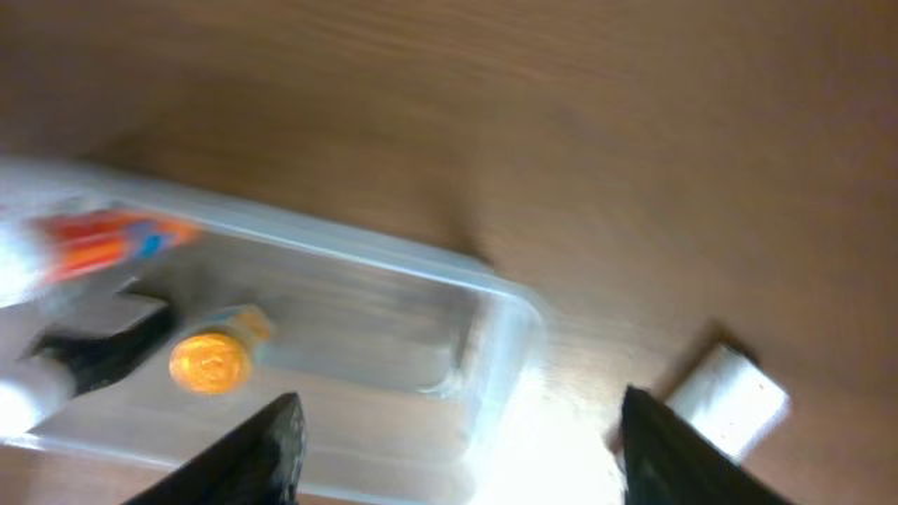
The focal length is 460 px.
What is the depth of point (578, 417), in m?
0.35
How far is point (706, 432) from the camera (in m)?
0.33
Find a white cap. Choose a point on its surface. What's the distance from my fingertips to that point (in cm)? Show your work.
Where the fingertips would meet: pixel (443, 417), depth: about 9.5 cm
White cap: pixel (35, 379), depth: about 20.8 cm
Ahead = object depth - fingertip depth = 20.8 - 9.5 = 11.3 cm
Right of the fingertips: about -18.8 cm
Down from the fingertips: about 2.5 cm
Total distance = sqrt(ahead^2 + right^2 + down^2) = sqrt(11.3^2 + (-18.8)^2 + 2.5^2) = 22.1 cm
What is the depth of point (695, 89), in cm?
30.8
